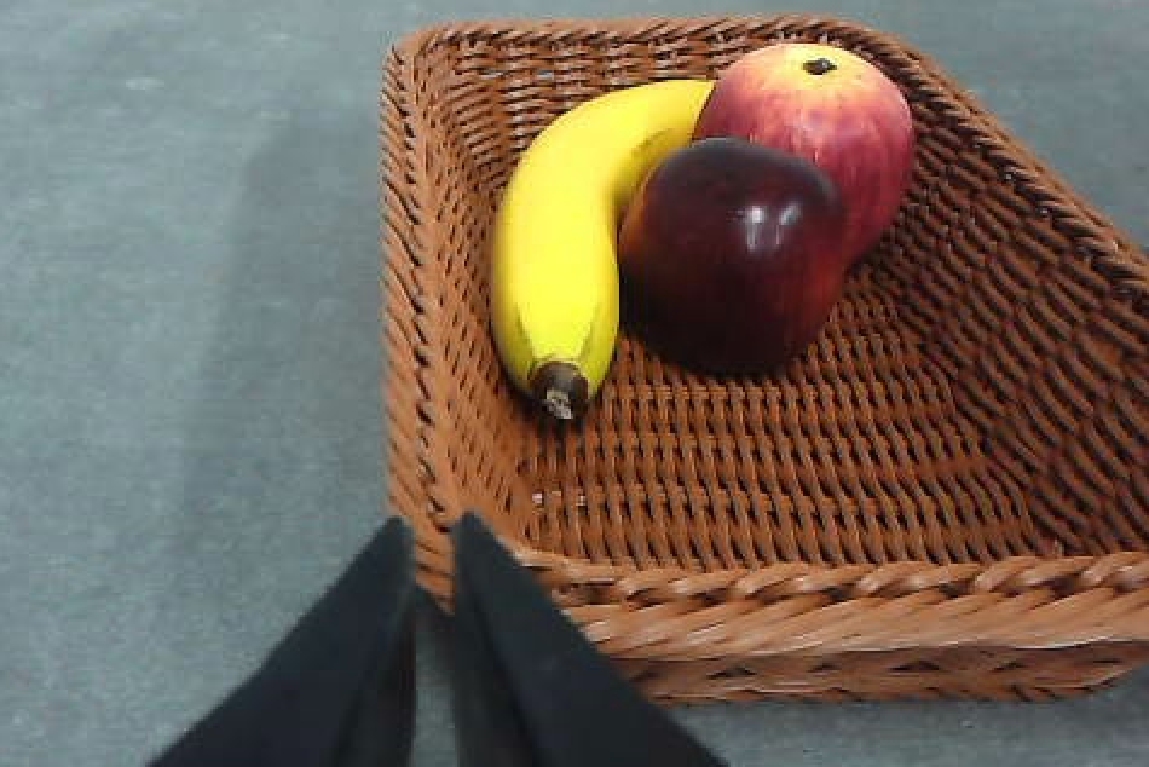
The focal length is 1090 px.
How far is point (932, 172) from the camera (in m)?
0.359
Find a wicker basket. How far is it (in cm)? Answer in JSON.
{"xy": [939, 506], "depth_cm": 27.9}
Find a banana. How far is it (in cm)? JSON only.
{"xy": [579, 172], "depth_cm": 34.9}
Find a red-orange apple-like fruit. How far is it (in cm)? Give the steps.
Location: (821, 102)
Edge pixels: (736, 62), (902, 195)
Span in the image = sqrt((902 - 736)**2 + (195 - 62)**2) = 213 px
Physical span ~ 6.7 cm
Distance = focal length * physical span / span in the image = 1090 * 6.7 / 213 = 34.3 cm
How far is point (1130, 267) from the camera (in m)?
0.276
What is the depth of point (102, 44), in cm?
58.5
